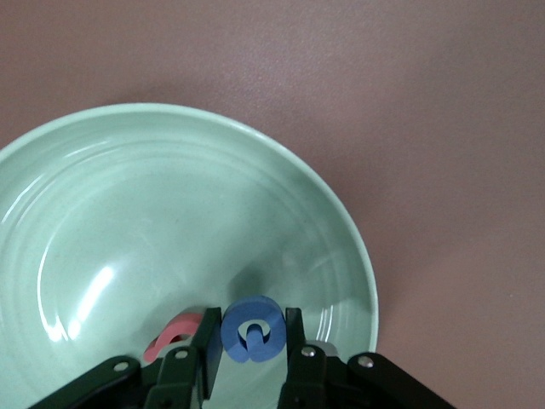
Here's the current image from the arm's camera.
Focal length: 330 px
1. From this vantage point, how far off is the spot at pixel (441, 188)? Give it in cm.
about 16.5cm
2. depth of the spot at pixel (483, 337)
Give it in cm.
about 18.1cm
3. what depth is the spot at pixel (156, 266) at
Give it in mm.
about 165mm
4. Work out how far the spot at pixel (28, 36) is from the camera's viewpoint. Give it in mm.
about 147mm
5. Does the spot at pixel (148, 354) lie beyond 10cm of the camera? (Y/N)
Y
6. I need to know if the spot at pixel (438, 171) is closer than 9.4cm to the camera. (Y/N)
N
